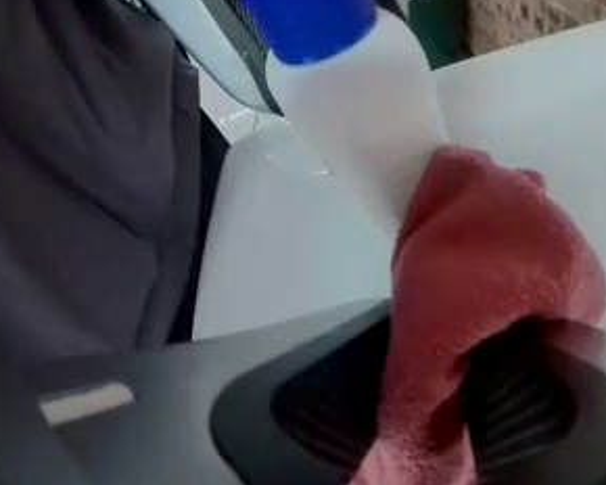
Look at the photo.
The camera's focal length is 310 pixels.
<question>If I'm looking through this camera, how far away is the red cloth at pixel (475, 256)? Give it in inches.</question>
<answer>Roughly 3.0 inches from the viewpoint.</answer>
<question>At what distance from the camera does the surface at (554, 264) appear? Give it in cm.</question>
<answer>That's 6.5 centimeters.</answer>
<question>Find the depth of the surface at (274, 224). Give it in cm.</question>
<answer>About 20.6 centimeters from the camera.</answer>
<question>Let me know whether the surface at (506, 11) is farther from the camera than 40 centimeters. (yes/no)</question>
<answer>yes</answer>
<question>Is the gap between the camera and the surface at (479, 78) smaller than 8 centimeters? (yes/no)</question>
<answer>no</answer>
